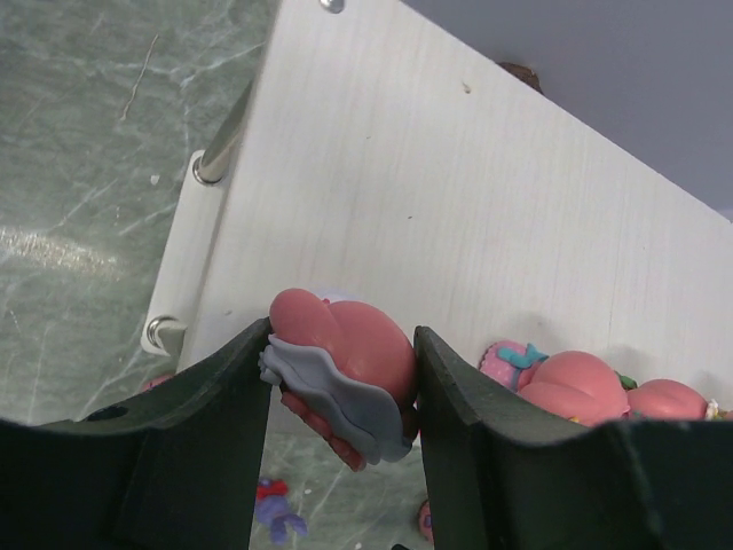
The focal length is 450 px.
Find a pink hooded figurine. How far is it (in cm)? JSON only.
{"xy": [339, 360], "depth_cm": 11.5}
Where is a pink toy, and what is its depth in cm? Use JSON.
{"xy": [670, 400], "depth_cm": 22.1}
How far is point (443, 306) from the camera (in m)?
0.212
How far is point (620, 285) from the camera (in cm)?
28.2
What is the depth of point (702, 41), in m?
0.460
